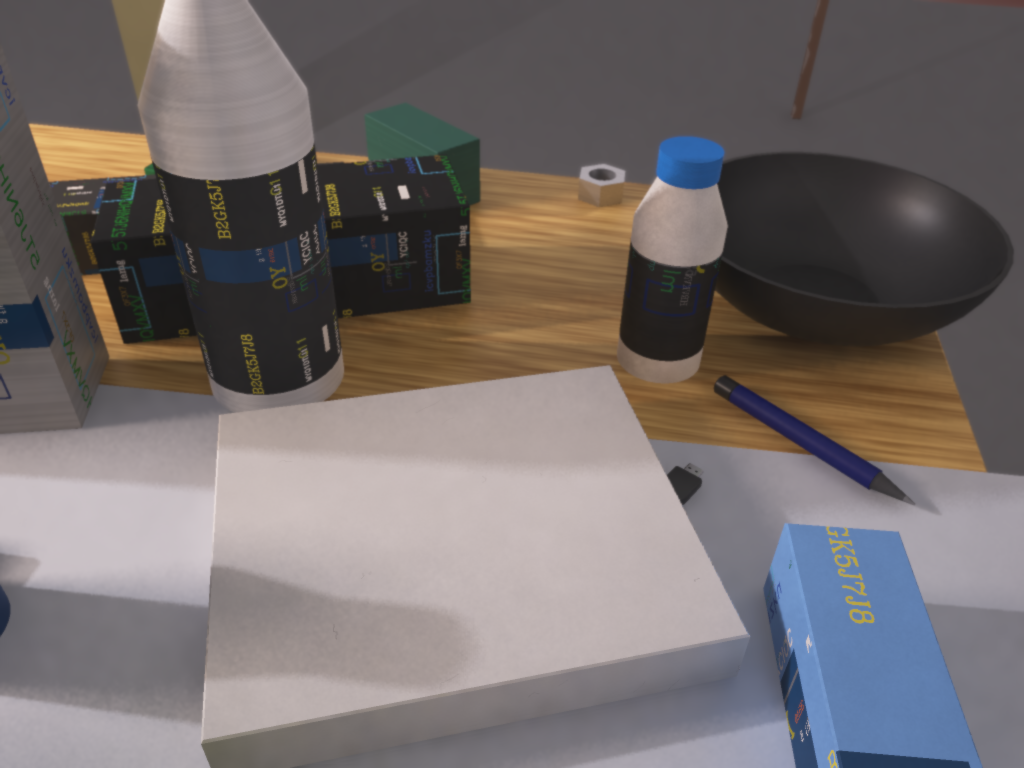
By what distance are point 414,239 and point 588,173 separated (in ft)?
0.63

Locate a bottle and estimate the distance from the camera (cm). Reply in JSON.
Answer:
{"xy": [673, 263], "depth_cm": 41.2}

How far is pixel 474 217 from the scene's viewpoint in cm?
59.8

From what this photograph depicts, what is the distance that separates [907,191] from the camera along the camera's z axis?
540 millimetres

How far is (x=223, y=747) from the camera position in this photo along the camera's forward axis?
10.75 inches

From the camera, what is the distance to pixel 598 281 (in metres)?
0.54

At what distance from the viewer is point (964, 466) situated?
0.41 m

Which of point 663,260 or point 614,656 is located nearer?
point 614,656

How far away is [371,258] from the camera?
478 millimetres

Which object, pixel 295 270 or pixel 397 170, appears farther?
pixel 397 170

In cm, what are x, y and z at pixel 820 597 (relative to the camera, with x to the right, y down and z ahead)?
(10.8, 7.5, 29.9)

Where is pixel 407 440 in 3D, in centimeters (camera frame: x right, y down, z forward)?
(-4.7, 2.5, 37.9)

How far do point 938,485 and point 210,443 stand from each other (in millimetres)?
349

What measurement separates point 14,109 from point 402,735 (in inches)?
12.11

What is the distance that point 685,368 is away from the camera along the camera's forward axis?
45.5 cm

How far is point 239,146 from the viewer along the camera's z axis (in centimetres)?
34.1

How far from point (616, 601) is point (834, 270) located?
0.32 meters

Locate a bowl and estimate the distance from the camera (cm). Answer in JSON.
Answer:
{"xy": [853, 248], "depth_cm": 55.3}

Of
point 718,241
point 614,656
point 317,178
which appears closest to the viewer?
point 614,656
